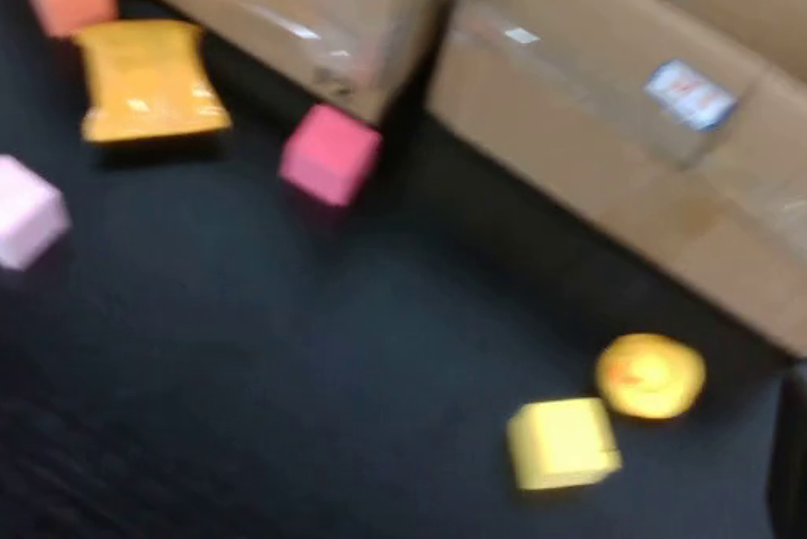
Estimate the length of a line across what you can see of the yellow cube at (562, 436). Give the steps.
Actual size ≈ 4.1 cm
Opposite edges: (558, 401), (569, 485)
Size in pixels = √((569 - 558)² + (485 - 401)²) = 85 px
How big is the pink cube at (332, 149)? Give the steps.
Actual size ≈ 4.9 cm
Opposite edges: (309, 191), (350, 118)
Size in pixels = √((350 - 309)² + (191 - 118)²) = 84 px
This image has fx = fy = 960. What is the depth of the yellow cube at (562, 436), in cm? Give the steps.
Depth = focal length · actual size / size in pixels = 960 · 4.1 / 85 = 46.3 cm
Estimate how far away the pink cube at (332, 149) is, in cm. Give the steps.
Depth = focal length · actual size / size in pixels = 960 · 4.9 / 84 = 56.0 cm
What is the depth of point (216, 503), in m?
0.457
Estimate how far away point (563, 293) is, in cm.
56.1
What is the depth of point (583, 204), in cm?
59.7
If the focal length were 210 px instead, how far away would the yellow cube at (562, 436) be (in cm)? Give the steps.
Depth = focal length · actual size / size in pixels = 210 · 4.1 / 85 = 10.1 cm
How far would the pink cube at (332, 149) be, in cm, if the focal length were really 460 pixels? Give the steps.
Depth = focal length · actual size / size in pixels = 460 · 4.9 / 84 = 26.8 cm
